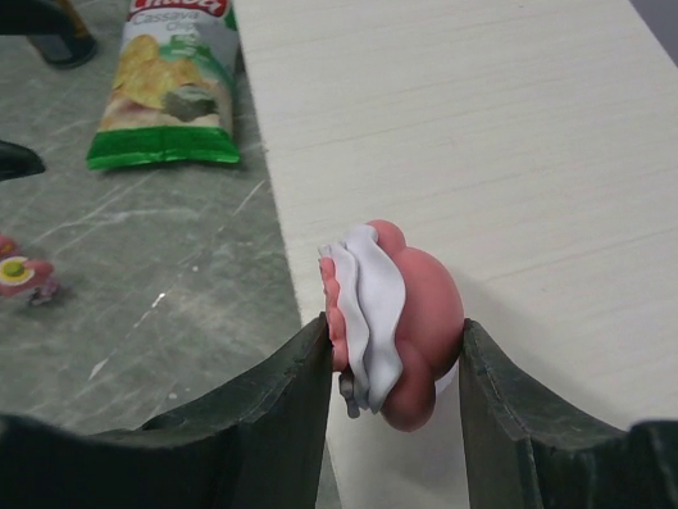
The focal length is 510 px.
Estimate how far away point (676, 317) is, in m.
0.18
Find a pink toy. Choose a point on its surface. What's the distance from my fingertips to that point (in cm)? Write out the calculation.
Where the fingertips would meet: pixel (395, 331), depth ≈ 14.9 cm
Pink toy: pixel (394, 300), depth ≈ 12.3 cm
Ahead = object depth - fingertip depth = 12.3 - 14.9 = -2.6 cm
Right of the fingertips ≈ 0.1 cm
Down from the fingertips ≈ -1.1 cm
Distance = sqrt(ahead^2 + right^2 + down^2) = sqrt((-2.6)^2 + 0.1^2 + (-1.1)^2) = 2.8 cm
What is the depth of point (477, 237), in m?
0.20
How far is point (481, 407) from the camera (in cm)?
8.4
